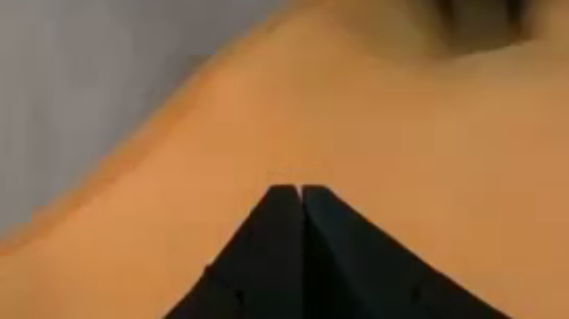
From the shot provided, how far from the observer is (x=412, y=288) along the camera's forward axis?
0.240 feet

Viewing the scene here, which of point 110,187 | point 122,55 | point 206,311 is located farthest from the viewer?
point 122,55

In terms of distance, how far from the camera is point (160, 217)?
0.17 metres

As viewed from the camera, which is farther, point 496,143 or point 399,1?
point 399,1

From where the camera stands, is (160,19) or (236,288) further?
(160,19)

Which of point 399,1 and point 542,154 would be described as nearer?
point 542,154

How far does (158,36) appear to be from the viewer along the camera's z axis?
0.20m

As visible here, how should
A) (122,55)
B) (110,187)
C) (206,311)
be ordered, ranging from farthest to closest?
(122,55)
(110,187)
(206,311)

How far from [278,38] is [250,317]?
0.14 metres

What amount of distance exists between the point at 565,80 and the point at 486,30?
0.03 metres

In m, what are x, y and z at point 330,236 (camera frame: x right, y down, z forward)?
(0.006, 0.009, 0.087)

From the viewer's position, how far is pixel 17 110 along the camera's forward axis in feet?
0.62

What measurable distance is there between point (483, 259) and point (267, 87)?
73 mm

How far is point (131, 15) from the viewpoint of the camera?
210mm

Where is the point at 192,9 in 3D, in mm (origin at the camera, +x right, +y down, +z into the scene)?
(-29, -48, 211)

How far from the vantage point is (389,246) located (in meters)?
0.08

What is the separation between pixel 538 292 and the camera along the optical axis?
0.16 metres

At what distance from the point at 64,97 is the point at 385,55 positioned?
94 mm

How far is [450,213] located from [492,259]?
0.01 m

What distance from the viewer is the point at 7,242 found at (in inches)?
6.60

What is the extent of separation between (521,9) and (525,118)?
0.03 meters

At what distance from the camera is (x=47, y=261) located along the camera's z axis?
0.538 ft

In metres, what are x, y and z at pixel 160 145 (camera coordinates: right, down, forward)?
(-0.034, -0.004, 0.183)
